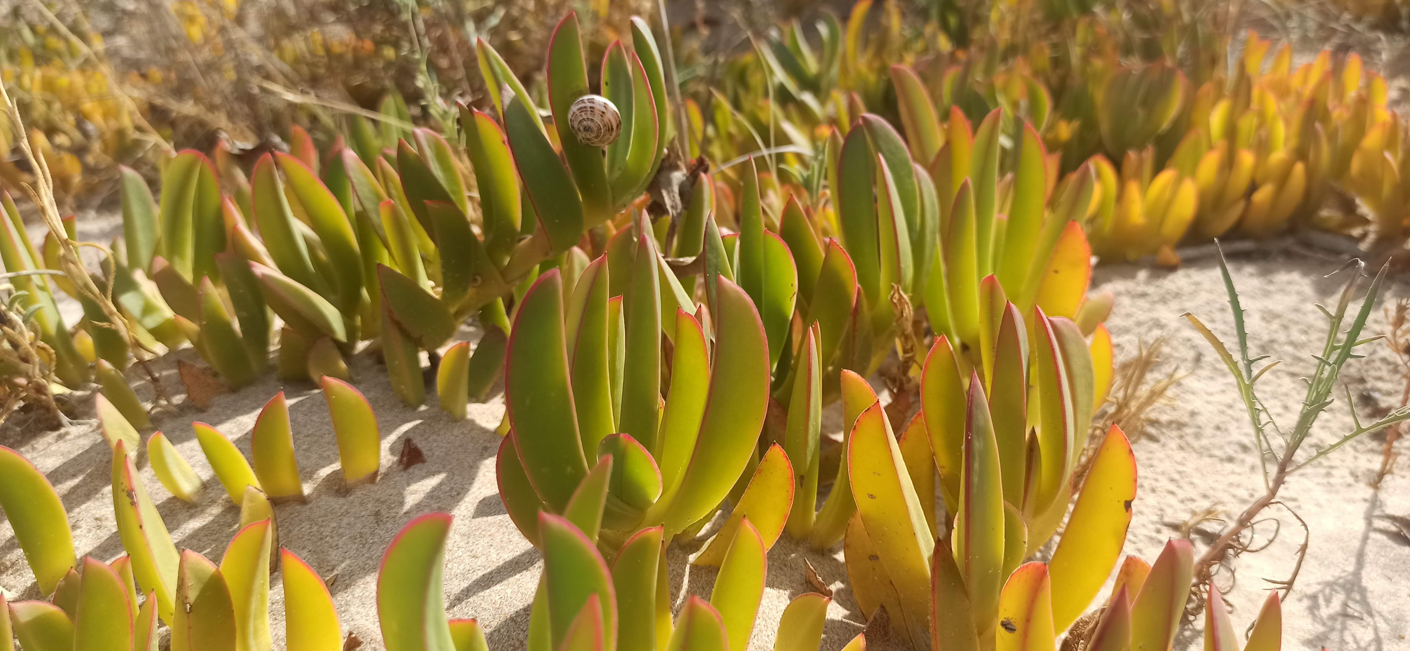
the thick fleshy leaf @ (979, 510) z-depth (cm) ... 24.3
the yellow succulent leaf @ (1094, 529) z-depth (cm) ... 26.6
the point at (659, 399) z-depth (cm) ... 27.1
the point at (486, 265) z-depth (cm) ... 38.1
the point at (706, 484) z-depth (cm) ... 26.5
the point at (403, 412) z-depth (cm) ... 37.5
